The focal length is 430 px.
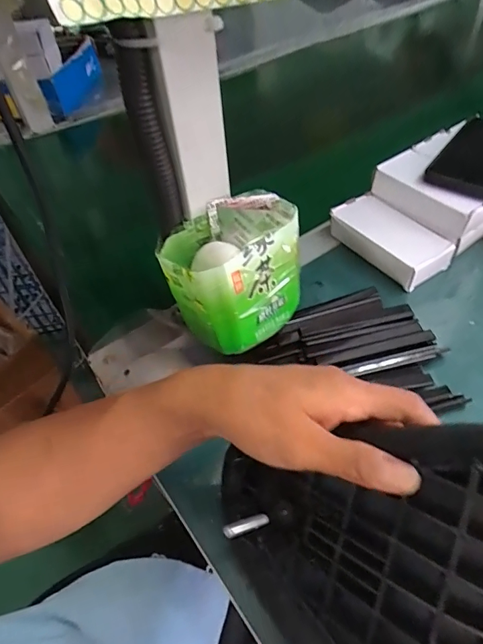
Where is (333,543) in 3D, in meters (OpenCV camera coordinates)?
(0.051, 0.123, 0.239)

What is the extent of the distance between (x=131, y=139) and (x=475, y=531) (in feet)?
2.691

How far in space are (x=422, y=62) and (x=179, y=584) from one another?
4.839 ft

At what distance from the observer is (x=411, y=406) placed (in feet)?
0.744

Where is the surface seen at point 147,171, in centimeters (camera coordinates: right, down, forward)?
(-20.3, -32.5, 92.5)

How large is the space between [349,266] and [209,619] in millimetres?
391

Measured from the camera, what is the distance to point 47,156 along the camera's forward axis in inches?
33.26

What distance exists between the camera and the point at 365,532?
0.745 ft

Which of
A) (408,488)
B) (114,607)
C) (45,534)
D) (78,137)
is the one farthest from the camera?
(78,137)

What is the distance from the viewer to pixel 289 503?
0.871ft

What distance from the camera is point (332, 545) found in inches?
9.42

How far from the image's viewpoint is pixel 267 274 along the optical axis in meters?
0.334

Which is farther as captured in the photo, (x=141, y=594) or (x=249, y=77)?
(x=249, y=77)

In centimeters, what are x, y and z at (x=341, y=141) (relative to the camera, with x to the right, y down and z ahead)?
(23.1, -41.8, 99.4)

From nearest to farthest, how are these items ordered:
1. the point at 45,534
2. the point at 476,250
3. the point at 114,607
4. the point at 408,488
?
the point at 408,488 → the point at 45,534 → the point at 114,607 → the point at 476,250

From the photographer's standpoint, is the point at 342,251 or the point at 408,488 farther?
the point at 342,251

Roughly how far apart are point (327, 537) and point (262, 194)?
0.827ft

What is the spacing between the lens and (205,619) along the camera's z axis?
0.403 m

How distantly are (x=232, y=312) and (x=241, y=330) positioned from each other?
2.1cm

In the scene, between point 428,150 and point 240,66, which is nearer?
point 428,150

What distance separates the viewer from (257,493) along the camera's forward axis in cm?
28.5

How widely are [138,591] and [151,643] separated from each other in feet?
0.141

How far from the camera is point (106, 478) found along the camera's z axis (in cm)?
26.3
